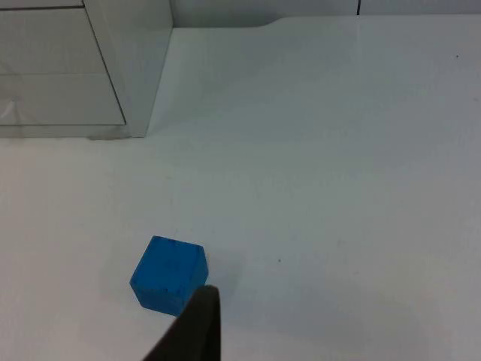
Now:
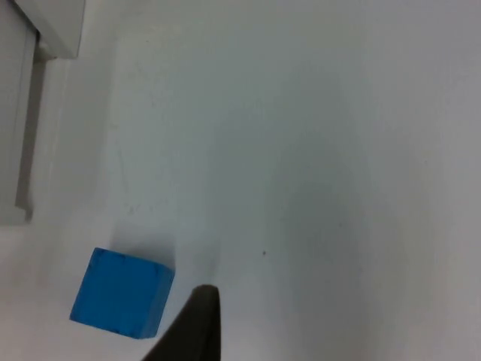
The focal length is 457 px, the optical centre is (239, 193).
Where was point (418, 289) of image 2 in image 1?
[403, 286]
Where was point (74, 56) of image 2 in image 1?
[142, 136]
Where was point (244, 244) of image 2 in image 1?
[263, 253]
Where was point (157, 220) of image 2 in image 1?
[196, 237]
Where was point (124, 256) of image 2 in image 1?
[175, 240]
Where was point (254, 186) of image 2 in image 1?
[271, 215]
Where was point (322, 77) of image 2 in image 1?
[322, 150]
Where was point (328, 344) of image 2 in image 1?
[332, 324]
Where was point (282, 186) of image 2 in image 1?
[293, 215]
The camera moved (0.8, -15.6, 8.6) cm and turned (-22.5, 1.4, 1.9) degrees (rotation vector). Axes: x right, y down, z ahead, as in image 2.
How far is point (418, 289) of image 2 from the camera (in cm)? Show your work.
In image 1: (403, 286)
Lens distortion: small
Without the rotation = (403, 286) rotated by (22.5, -1.4, -1.9) degrees = (390, 99)
Disparity in y = 99 - 289 = -190 px
Pixels from centre = 99 - 193 = -94 px
Depth = (focal length * move down - pixels from centre * move ahead) / disparity = (457 * (-15.6) - (-94) * 8.6) / (-190) = (-7129.2 - (-808.4)) / (-190) = -6320.8 / (-190) = 33.3 cm
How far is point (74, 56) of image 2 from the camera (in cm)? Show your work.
In image 1: (142, 136)
Lens distortion: small
Without the rotation = (142, 136) rotated by (22.5, -1.4, -1.9) degrees = (110, -63)
Disparity in y = -63 - 56 = -119 px
Pixels from centre = -63 - 193 = -256 px
Depth = (focal length * move down - pixels from centre * move ahead) / disparity = (457 * (-15.6) - (-256) * 8.6) / (-119) = (-7129.2 - (-2201.6)) / (-119) = -4927.6 / (-119) = 41.4 cm
